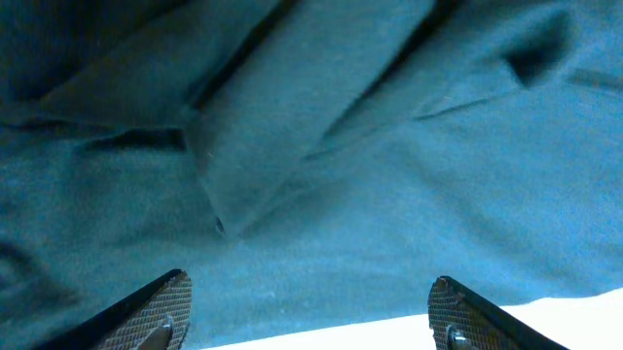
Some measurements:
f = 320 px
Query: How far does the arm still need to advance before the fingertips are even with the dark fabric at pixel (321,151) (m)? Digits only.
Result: 0.057
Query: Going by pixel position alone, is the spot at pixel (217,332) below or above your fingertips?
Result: Below
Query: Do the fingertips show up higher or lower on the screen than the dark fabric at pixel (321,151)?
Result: Lower
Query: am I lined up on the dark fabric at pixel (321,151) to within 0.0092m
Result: No
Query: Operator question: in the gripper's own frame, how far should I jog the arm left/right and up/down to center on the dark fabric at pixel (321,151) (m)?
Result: right: 0.004, up: 0.022
